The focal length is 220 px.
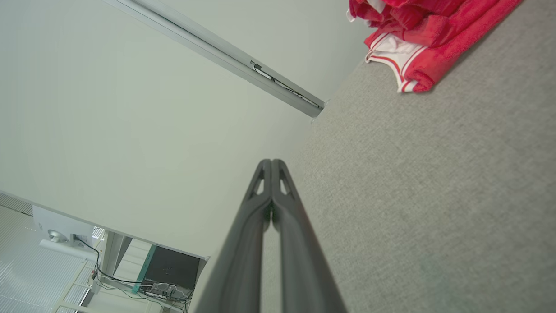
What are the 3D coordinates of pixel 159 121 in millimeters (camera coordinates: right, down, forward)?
(-398, -119, 723)

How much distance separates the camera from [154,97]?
0.676 metres

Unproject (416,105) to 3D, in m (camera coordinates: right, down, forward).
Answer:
(0.131, -0.049, 0.208)

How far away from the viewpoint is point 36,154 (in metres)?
0.786

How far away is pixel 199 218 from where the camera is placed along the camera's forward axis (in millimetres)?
1020

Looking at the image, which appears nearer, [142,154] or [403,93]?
[403,93]

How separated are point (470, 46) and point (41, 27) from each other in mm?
928

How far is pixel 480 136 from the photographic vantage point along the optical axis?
14.9 centimetres

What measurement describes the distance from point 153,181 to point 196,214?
24.6cm

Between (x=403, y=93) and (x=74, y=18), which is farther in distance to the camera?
(x=74, y=18)

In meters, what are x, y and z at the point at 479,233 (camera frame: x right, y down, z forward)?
(0.119, 0.046, 0.128)

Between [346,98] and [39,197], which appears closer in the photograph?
[346,98]

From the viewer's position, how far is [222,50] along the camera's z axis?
605 millimetres

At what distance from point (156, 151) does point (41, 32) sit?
1.489 ft

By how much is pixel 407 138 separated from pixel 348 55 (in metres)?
0.511

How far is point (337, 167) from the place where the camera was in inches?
10.65

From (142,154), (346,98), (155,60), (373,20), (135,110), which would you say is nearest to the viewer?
(373,20)

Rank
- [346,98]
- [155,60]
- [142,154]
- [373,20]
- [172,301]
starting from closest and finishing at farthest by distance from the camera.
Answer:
[373,20]
[346,98]
[155,60]
[142,154]
[172,301]

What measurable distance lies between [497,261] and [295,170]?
0.931ft

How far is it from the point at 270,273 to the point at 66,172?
3.298 feet

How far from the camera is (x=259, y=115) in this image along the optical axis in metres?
0.724

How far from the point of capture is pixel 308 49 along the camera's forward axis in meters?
0.611

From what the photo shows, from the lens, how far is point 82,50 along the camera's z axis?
0.589m
